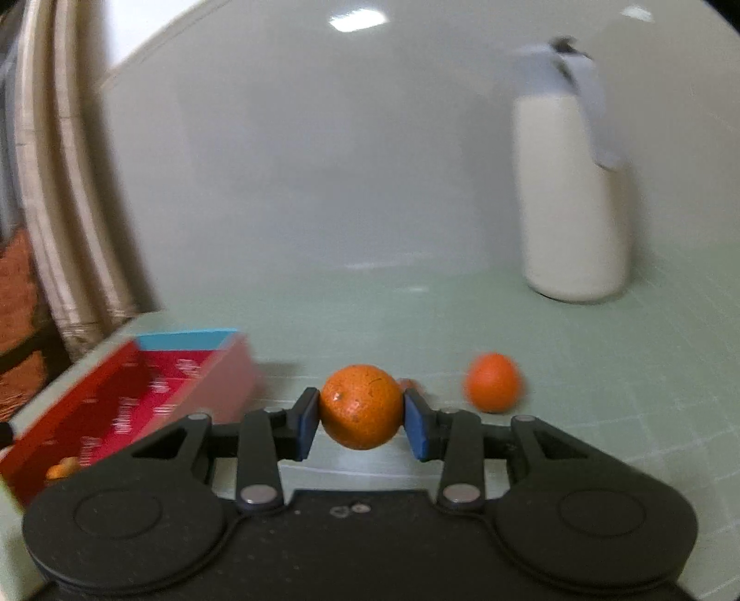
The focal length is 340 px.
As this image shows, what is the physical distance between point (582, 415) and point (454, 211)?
320 mm

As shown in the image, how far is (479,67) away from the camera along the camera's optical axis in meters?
0.333

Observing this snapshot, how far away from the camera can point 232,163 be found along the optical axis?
1.610 ft

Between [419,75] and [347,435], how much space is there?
0.434 metres

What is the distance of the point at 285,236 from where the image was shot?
20.55 inches

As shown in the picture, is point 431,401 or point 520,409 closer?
point 520,409

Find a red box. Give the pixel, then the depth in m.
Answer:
[139,393], 0.324 m

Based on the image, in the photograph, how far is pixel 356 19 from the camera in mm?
341

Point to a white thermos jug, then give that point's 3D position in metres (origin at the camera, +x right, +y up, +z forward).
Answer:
[574,185], at (0.196, 0.118, 0.258)

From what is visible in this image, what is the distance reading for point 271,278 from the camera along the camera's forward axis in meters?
0.563

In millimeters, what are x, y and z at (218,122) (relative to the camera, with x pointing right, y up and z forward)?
(-231, 312, 463)

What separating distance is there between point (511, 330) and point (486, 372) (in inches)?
4.48

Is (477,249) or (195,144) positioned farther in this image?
(195,144)

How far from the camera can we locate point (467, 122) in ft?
1.224

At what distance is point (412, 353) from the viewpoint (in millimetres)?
303

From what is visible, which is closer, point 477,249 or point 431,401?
point 431,401

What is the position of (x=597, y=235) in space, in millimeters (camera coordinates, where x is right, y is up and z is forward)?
(227, 75, 269)

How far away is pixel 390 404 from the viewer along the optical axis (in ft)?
0.399

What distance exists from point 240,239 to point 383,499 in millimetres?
558
